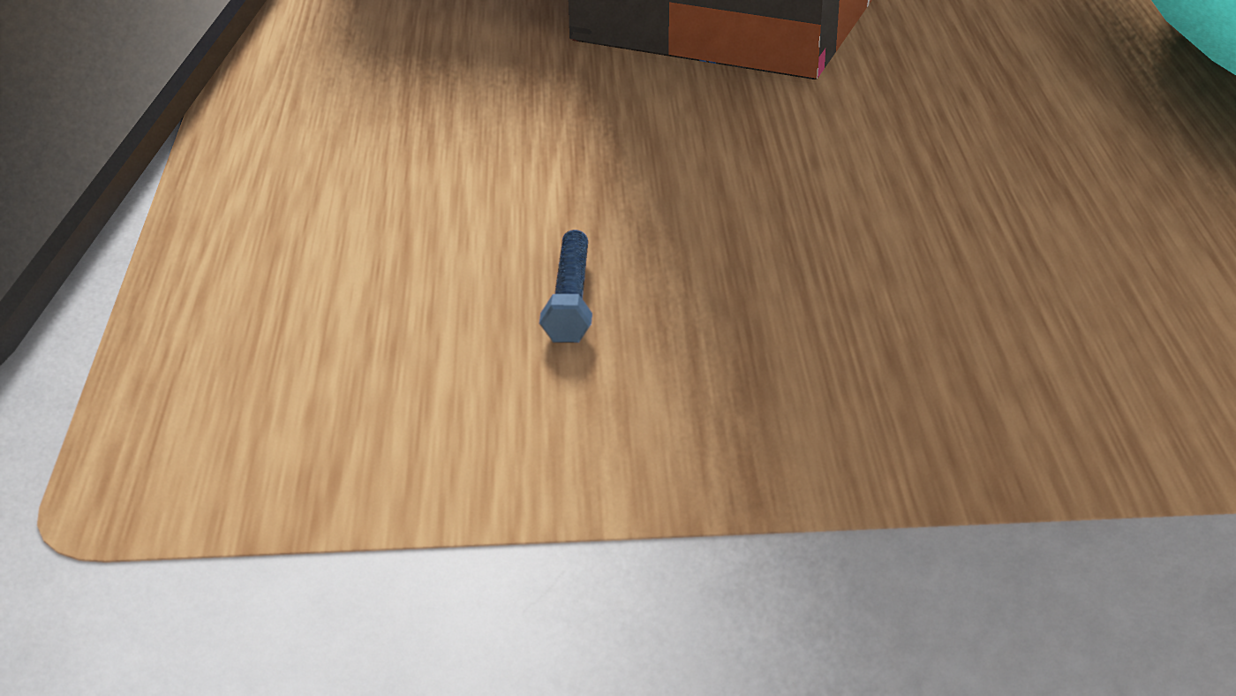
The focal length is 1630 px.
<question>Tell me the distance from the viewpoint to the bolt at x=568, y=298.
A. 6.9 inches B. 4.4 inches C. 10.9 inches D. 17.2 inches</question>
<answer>C</answer>
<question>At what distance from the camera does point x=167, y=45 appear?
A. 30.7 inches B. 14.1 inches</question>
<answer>B</answer>
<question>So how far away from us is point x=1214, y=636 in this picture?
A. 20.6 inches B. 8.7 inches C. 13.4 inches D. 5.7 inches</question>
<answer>B</answer>
